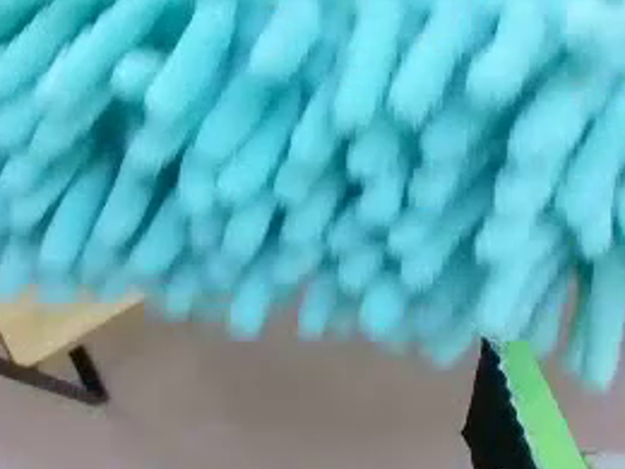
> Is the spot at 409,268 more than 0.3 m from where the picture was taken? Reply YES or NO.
NO
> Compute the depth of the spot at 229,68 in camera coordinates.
0.120 m
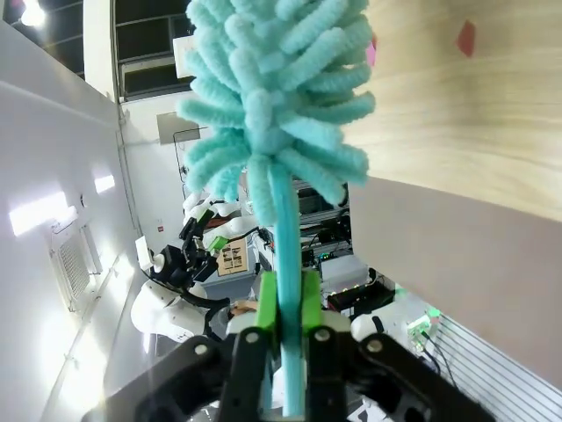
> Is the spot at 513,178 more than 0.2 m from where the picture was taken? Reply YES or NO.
NO
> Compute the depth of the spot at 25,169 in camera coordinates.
2.319 m
